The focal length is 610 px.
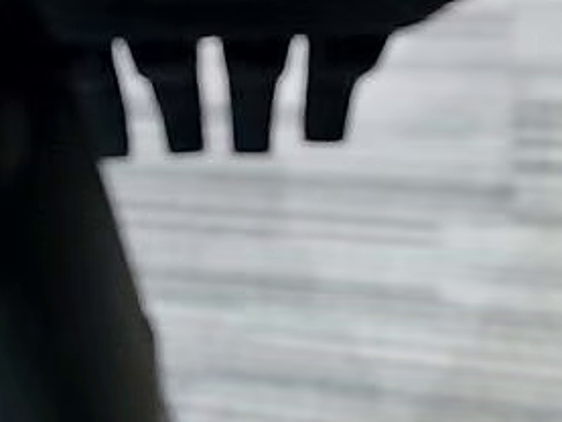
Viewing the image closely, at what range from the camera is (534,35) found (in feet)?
2.087

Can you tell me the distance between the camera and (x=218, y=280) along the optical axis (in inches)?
24.86

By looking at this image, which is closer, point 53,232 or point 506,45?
point 53,232

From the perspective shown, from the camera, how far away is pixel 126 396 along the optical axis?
86 mm

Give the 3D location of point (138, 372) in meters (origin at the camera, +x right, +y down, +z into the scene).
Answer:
(-0.020, 0.023, 0.089)

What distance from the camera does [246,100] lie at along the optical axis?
136 millimetres

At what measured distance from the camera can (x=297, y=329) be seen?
2.016 ft

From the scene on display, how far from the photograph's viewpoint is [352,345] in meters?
0.607

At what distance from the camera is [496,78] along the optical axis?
633mm

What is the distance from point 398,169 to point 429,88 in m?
0.093

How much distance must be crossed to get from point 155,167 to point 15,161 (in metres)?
0.603

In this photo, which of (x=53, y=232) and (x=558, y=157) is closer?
(x=53, y=232)

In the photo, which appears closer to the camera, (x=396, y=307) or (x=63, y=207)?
(x=63, y=207)

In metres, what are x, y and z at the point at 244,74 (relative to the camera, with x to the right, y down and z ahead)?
(-0.008, -0.029, 0.125)

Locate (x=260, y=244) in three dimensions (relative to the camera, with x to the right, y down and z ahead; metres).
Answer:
(-0.022, 0.033, 0.631)

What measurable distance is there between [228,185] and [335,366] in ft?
0.684

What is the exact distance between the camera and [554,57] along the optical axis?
0.631 m

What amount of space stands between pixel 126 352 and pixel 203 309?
0.552 m

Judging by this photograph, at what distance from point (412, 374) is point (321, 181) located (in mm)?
202

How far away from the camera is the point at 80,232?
76mm

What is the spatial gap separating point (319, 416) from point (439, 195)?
242 millimetres
